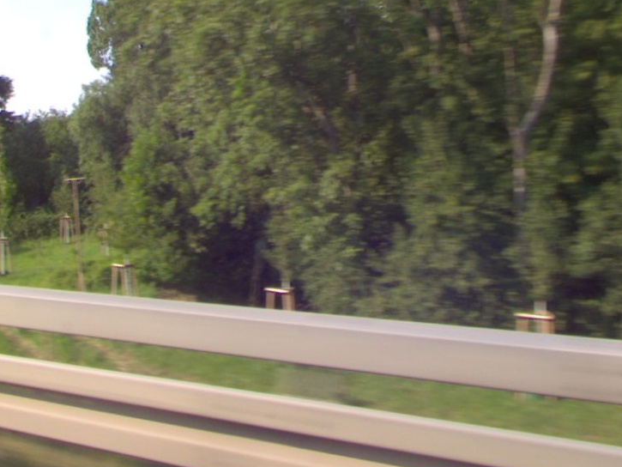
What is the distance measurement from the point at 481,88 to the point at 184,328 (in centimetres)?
1105

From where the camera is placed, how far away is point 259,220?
4265cm

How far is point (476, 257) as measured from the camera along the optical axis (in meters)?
22.1

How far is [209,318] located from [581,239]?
14.5m

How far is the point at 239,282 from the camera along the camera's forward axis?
135 ft

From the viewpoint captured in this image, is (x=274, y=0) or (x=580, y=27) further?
(x=580, y=27)

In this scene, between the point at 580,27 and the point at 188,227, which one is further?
the point at 188,227

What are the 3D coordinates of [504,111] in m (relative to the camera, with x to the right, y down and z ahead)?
(5.13, -3.17, 22.96)

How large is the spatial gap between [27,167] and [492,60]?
43513 mm

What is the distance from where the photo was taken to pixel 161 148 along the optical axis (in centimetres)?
3723

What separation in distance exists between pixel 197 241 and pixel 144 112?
14.6 metres

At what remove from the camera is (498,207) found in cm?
2257

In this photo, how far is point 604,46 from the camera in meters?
22.2

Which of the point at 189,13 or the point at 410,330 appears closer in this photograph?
the point at 410,330

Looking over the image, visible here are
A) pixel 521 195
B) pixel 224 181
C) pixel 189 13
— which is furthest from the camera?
pixel 224 181

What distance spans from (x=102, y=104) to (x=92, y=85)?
1486 mm

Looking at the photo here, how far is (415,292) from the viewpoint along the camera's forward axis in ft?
79.5

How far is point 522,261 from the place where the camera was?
22.1 meters

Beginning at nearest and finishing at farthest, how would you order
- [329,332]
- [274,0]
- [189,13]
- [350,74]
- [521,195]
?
[274,0]
[521,195]
[189,13]
[350,74]
[329,332]

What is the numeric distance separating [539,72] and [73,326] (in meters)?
16.4

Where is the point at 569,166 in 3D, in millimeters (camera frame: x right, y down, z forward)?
(6173, -1566, 20939)

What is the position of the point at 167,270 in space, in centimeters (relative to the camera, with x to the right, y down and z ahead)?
(-582, 144, 3379)

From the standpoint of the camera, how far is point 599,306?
21687 mm
